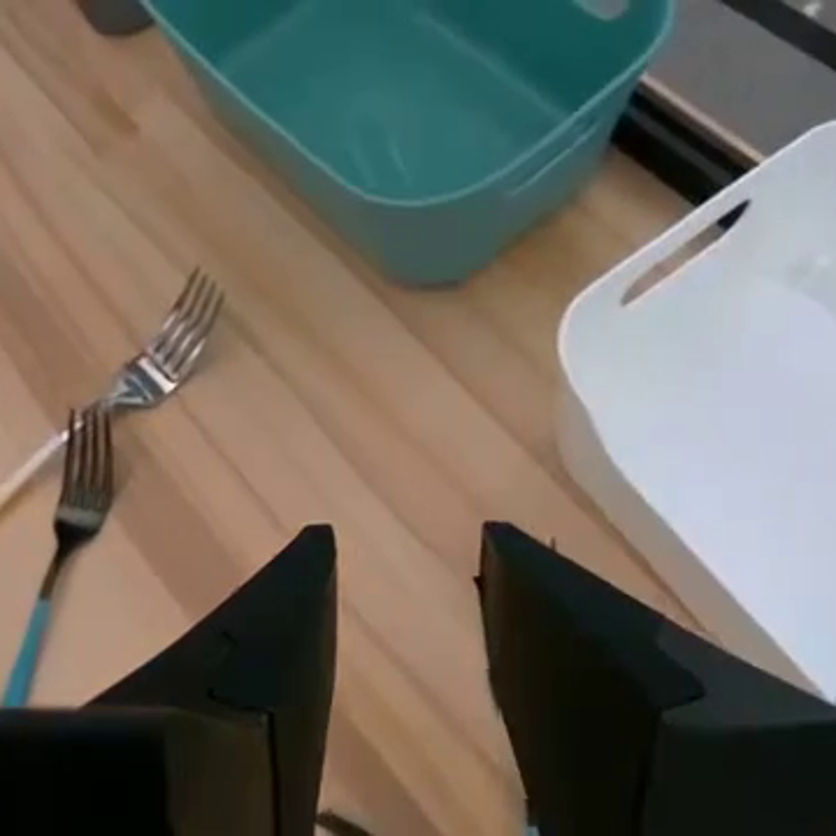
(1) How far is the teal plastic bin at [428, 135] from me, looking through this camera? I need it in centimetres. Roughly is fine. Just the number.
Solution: 35
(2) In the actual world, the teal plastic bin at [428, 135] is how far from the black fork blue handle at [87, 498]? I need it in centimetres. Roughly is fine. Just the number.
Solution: 22
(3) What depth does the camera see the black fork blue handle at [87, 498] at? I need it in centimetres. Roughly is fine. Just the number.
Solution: 31
